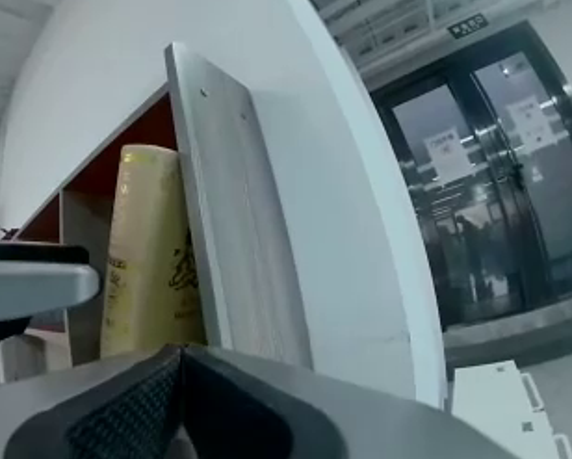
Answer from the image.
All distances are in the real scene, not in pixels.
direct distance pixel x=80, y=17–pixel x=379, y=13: 230.2 centimeters.
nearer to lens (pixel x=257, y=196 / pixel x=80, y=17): Pixel x=257, y=196.
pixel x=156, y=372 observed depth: 8.7 centimeters.
